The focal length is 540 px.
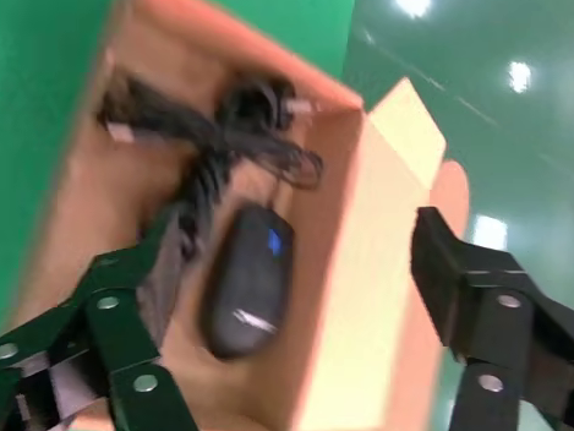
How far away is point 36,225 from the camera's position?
29.7cm

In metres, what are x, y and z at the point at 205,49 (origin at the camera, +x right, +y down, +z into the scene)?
(-0.053, -0.108, 0.344)

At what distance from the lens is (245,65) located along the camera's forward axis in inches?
14.09

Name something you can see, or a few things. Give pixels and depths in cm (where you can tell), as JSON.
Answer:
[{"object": "bundled power cord", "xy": [216, 136]}, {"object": "black mouse", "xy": [246, 281], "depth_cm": 36.3}]

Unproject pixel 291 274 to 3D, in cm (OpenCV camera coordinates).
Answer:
(0.3, 4.2, 38.3)

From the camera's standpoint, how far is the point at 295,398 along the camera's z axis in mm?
359

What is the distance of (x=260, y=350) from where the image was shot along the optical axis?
379mm

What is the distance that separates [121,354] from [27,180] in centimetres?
23.4

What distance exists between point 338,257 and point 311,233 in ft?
0.09

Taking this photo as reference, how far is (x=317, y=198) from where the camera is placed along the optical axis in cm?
38.5

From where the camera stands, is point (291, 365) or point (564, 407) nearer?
point (564, 407)

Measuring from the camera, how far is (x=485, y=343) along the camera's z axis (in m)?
0.10

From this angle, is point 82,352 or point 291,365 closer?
point 82,352

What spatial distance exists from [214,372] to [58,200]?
0.16 m

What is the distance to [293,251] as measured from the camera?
38.6 centimetres

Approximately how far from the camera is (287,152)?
1.226ft

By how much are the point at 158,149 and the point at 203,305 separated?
10.8 centimetres
